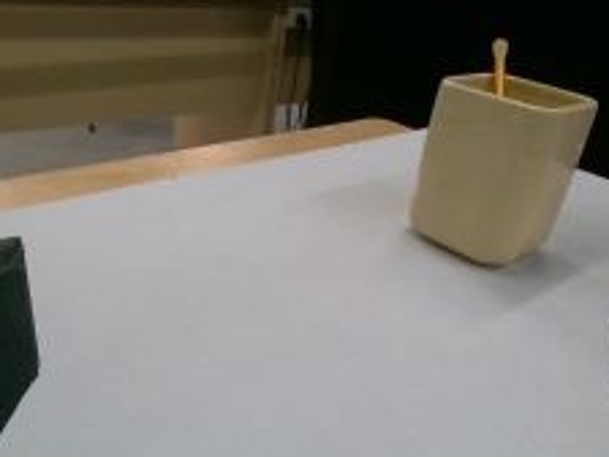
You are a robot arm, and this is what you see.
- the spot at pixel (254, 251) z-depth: 38.5 centimetres
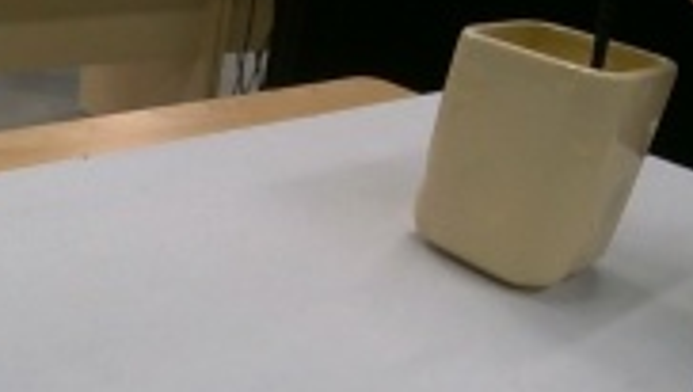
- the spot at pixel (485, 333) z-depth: 37.8 centimetres
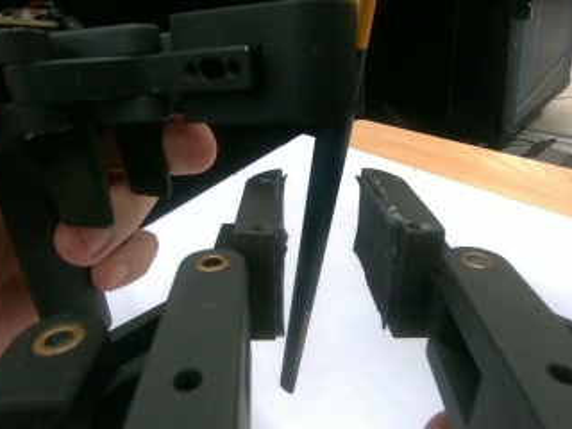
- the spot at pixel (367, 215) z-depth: 10.1 centimetres
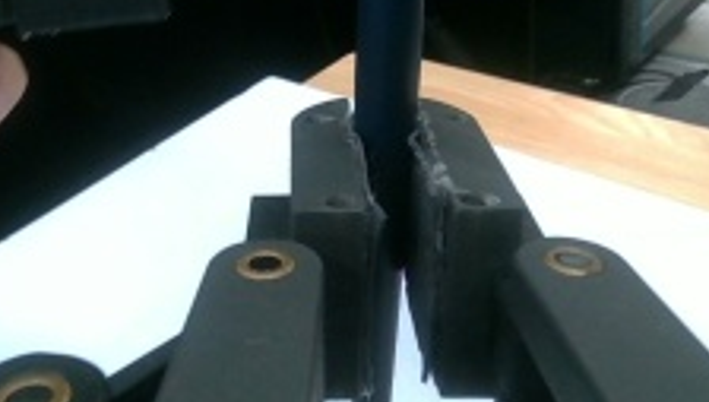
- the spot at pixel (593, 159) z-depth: 44.2 centimetres
